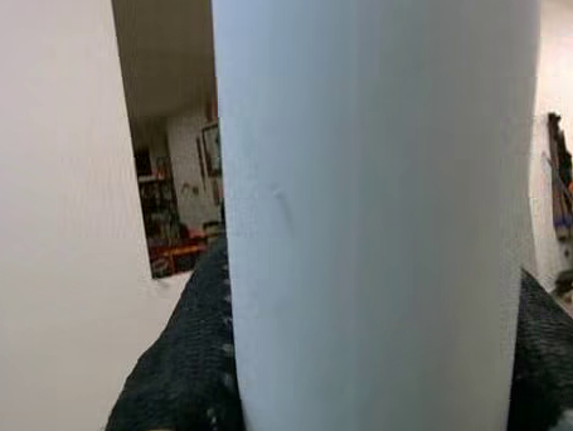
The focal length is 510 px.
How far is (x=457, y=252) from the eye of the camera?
6.3 centimetres

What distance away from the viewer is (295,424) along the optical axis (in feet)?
0.199

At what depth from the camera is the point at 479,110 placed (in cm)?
5.9

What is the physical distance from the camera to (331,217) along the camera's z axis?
0.061m

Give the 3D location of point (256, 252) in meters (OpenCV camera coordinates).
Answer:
(-0.004, 0.005, 0.063)

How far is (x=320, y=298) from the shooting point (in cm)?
6.2

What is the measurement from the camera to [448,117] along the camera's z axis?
0.059 meters

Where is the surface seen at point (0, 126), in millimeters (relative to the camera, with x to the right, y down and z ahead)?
(-469, -146, 850)

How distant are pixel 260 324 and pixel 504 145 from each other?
0.120 feet

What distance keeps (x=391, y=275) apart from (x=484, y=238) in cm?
1.3

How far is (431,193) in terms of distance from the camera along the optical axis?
0.060m

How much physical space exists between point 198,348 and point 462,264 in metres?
0.034

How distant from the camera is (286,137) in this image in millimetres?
61

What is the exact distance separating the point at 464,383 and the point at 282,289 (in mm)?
26

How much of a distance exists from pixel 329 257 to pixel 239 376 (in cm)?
1.8

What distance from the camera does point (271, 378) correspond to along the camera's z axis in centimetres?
6.1

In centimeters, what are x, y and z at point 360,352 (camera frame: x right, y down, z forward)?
(0.9, 1.7, 6.2)

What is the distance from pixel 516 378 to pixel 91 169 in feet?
3.101
